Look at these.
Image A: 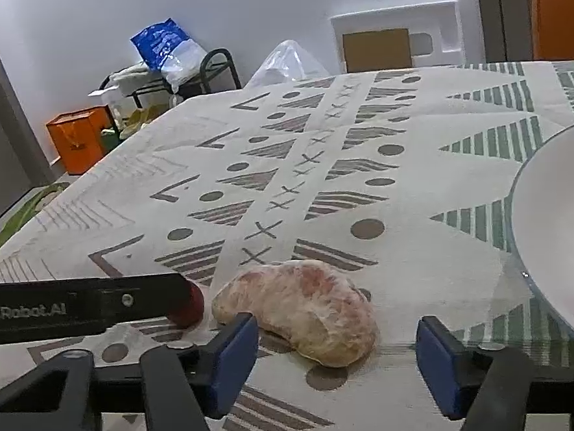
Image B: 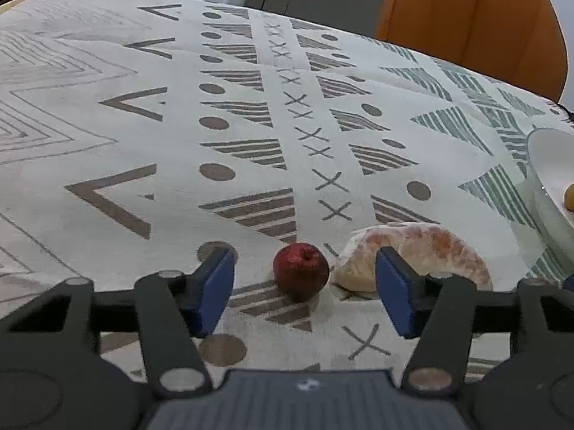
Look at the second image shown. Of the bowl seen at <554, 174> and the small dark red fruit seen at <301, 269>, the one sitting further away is the bowl.
